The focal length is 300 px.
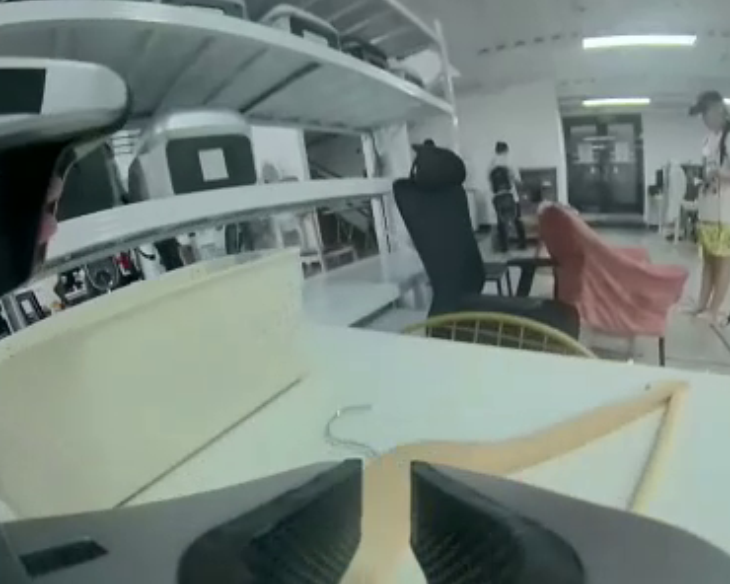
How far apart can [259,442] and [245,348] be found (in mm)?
89

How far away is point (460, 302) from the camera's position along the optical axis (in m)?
0.884

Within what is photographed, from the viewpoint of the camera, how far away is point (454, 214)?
3.836 feet

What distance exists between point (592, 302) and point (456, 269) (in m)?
0.703

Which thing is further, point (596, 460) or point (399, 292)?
point (399, 292)

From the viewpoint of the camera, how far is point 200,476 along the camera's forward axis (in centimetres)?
21.0

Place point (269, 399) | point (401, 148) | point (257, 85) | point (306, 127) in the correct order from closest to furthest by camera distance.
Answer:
point (269, 399) → point (257, 85) → point (306, 127) → point (401, 148)

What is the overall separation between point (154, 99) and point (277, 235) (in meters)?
3.045

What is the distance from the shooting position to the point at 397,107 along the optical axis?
1.346m

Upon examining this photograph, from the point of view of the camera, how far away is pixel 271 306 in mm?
296

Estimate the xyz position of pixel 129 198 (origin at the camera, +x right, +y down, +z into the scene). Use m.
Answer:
(-0.600, -0.245, 0.652)

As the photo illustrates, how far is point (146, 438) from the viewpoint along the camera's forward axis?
0.660ft

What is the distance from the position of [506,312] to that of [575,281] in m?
0.696

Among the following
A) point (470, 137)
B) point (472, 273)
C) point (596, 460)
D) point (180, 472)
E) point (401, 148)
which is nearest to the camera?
point (596, 460)

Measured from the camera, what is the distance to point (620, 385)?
0.203 meters

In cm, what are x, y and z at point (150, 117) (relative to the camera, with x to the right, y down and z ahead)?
(-77.2, -63.1, 88.6)

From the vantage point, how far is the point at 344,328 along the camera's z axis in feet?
1.497

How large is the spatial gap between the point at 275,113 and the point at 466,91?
4318 millimetres

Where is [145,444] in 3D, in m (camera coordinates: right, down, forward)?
(-0.184, 0.121, 0.199)

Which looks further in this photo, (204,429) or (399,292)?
(399,292)

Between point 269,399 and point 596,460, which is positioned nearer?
point 596,460

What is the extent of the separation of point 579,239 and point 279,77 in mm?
1314

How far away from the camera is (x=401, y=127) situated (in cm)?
177.1
